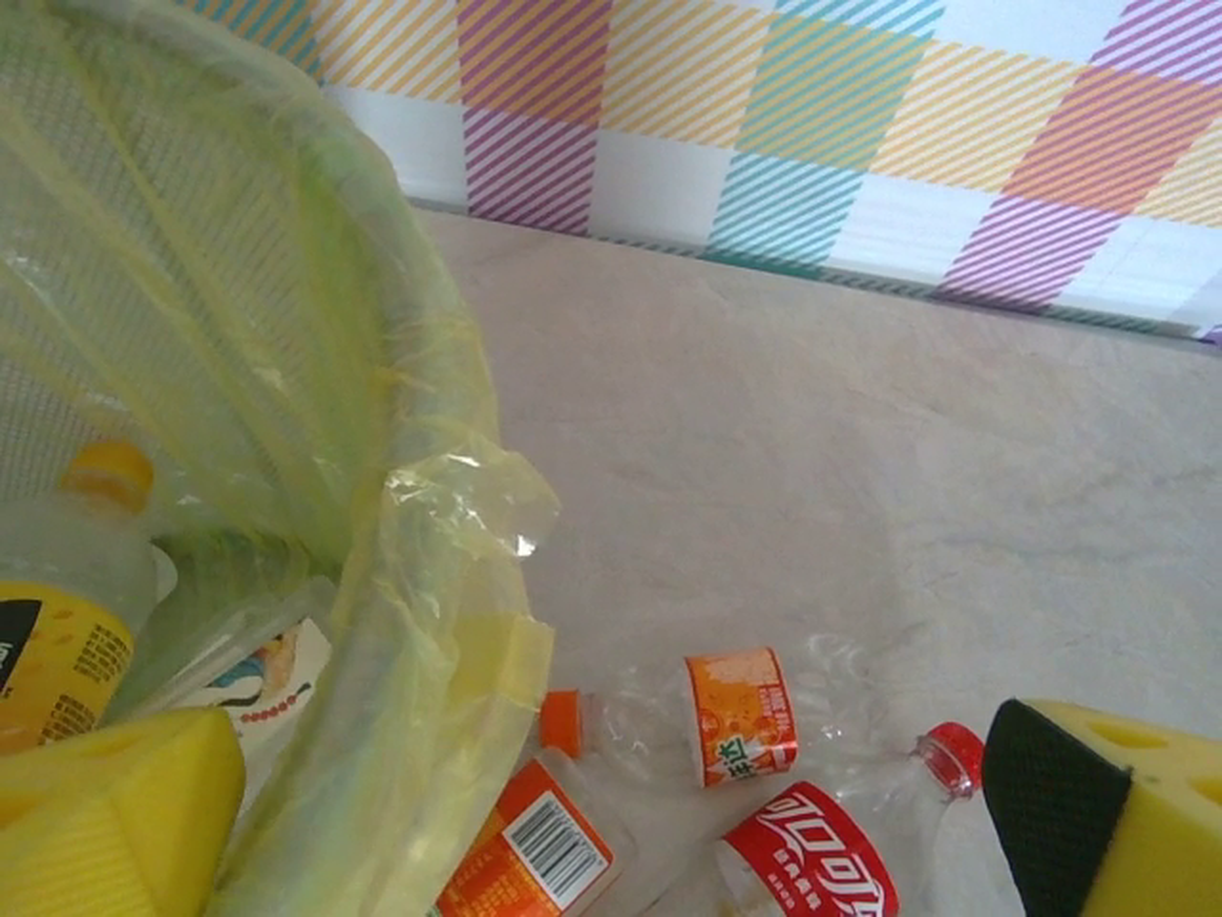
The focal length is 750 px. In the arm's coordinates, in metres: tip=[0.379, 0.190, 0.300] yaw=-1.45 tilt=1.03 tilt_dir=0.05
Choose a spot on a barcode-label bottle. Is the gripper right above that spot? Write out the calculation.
Barcode-label bottle: at (539, 853)
Where the gripper would land: (541, 870)
Gap right in the picture ~ -0.001 m
Gap up in the picture ~ 0.006 m
Picture right, in the arm's axes = (cos(yaw), sin(yaw)) = (cos(-1.45), sin(-1.45)) = (0.121, -0.993)
Picture up, in the arm's axes = (-sin(yaw), cos(yaw)) = (0.993, 0.121)
Move = gap right * picture right + gap up * picture up = -0.001 * (0.121, -0.993) + 0.006 * (0.993, 0.121) = (0.006, 0.002) m
Target = tip + move = (0.379, 0.190) + (0.006, 0.002) = (0.385, 0.192) m
Length of the move = sqrt(0.006**2 + 0.002**2) = 0.006 m
Lined up (within 0.02 m)? 0.006 < 0.02, so yes
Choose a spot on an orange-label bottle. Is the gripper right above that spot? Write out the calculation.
Orange-label bottle: at (736, 717)
Where the gripper would land: (541, 870)
Gap right in the picture ~ 0.082 m
Gap up in the picture ~ 0.060 m
Picture right, in the arm's axes = (cos(yaw), sin(yaw)) = (cos(-1.45), sin(-1.45)) = (0.121, -0.993)
Picture up, in the arm's axes = (-sin(yaw), cos(yaw)) = (0.993, 0.121)
Move = gap right * picture right + gap up * picture up = 0.082 * (0.121, -0.993) + 0.060 * (0.993, 0.121) = (0.070, -0.074) m
Target = tip + move = (0.379, 0.190) + (0.070, -0.074) = (0.449, 0.116) m
Length of the move = sqrt(0.070**2 + (-0.074)**2) = 0.102 m
Lined up (within 0.02 m)? 0.102 >= 0.02, so no
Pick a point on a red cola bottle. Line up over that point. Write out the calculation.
Red cola bottle: at (812, 866)
Where the gripper would land: (541, 870)
Gap right in the picture ~ 0.106 m
Gap up in the picture ~ 0.001 m
Picture right, in the arm's axes = (cos(yaw), sin(yaw)) = (cos(-1.45), sin(-1.45)) = (0.121, -0.993)
Picture up, in the arm's axes = (-sin(yaw), cos(yaw)) = (0.993, 0.121)
Move = gap right * picture right + gap up * picture up = 0.106 * (0.121, -0.993) + 0.001 * (0.993, 0.121) = (0.014, -0.105) m
Target = tip + move = (0.379, 0.190) + (0.014, -0.105) = (0.393, 0.085) m
Length of the move = sqrt(0.014**2 + (-0.105)**2) = 0.106 m
Lined up before moving (within 0.02 m)? 0.106 >= 0.02, so no
